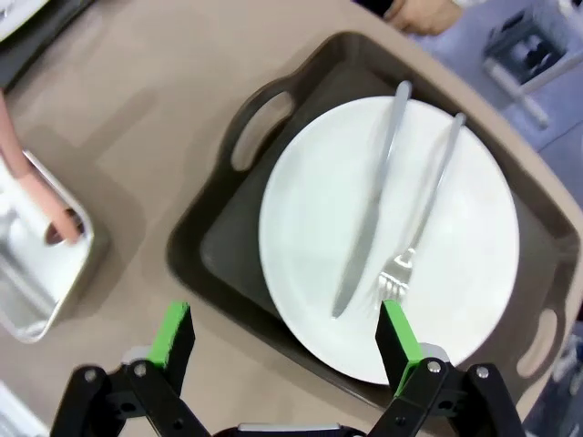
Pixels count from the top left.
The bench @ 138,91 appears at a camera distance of 0.28 m.
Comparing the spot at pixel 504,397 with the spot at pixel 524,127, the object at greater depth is the spot at pixel 524,127.
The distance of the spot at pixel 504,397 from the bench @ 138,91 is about 0.35 m.
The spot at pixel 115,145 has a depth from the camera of 0.27 m.
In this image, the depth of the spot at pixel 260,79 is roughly 0.29 m.
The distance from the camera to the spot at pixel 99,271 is 0.26 m.
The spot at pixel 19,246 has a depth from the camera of 0.25 m.
